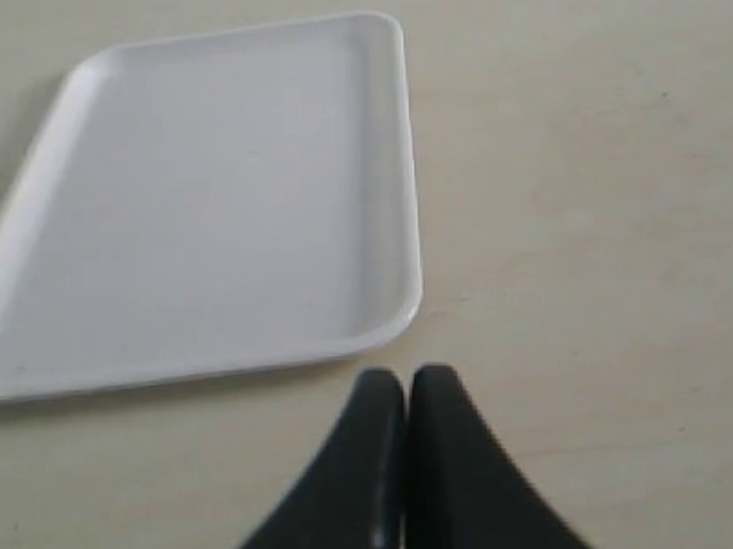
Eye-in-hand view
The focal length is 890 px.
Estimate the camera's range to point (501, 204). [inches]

15.2 in.

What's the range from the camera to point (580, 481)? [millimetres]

286 mm.

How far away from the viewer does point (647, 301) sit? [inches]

13.1 in.

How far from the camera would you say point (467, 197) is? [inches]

15.5 in.

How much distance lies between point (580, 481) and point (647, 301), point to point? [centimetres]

8.2 cm.

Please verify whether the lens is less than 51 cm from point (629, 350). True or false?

True.

